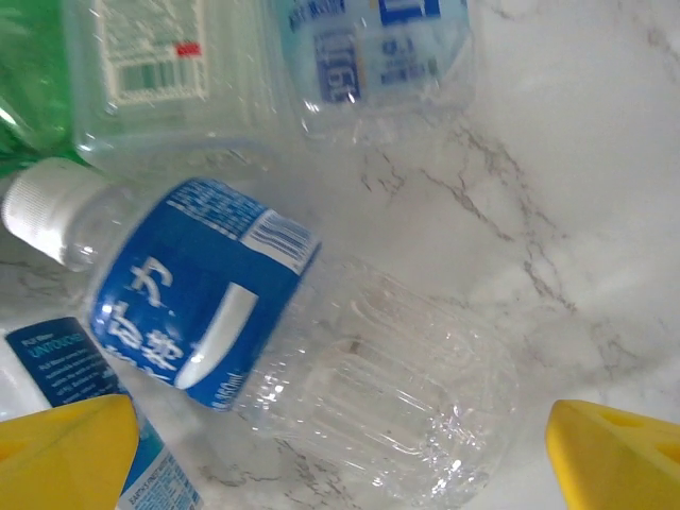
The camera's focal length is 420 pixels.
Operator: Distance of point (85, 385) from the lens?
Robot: about 14.4 centimeters
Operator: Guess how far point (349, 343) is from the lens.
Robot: about 17.1 centimeters
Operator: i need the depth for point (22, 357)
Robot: about 12.9 centimeters
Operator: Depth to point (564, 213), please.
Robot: about 16.9 centimeters
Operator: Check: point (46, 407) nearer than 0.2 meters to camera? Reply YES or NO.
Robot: YES
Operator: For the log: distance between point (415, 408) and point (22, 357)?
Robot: about 14.1 centimeters
